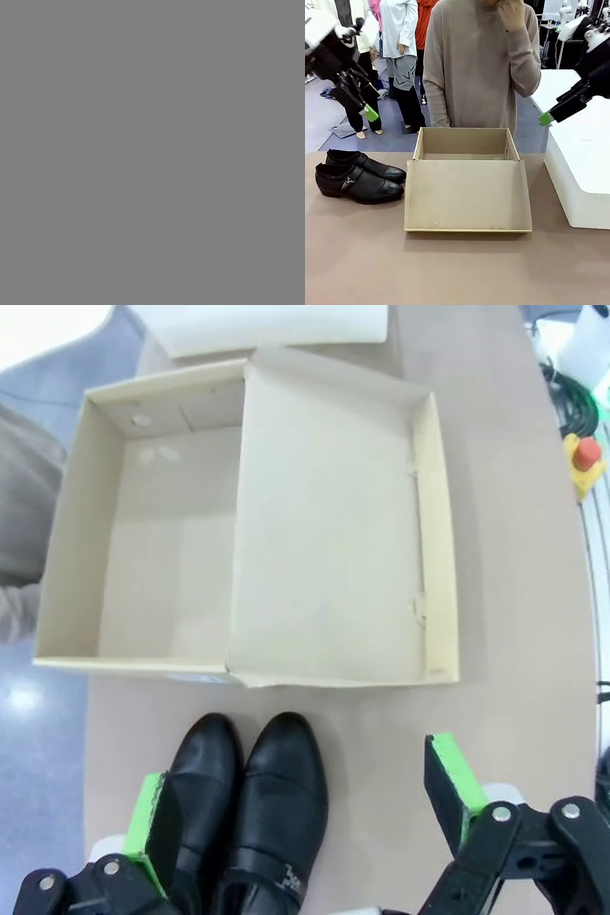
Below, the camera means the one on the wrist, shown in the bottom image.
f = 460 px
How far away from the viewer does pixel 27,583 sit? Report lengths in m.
Pixel 27,583 sits about 0.605 metres away.
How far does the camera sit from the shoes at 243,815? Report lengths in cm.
The shoes at 243,815 sits about 41.0 centimetres away.
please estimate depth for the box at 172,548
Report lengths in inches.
Estimated at 21.4 inches.
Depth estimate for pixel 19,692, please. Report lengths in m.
Looks like 1.554 metres.
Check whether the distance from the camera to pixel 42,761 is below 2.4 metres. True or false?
True
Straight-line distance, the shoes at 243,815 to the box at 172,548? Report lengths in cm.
Around 32.1 centimetres, point to point.
